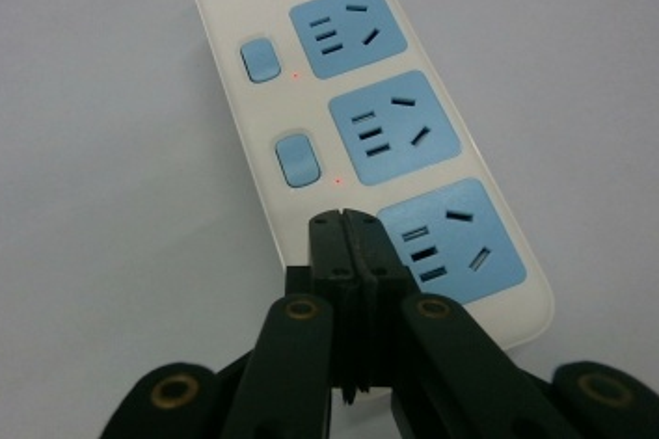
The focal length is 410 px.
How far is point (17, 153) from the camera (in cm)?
17.7
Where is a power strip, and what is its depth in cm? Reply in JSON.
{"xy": [356, 140], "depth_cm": 13.1}
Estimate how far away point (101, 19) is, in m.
0.20
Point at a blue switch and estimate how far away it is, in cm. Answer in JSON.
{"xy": [293, 146], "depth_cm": 13.3}
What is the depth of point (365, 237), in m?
0.09
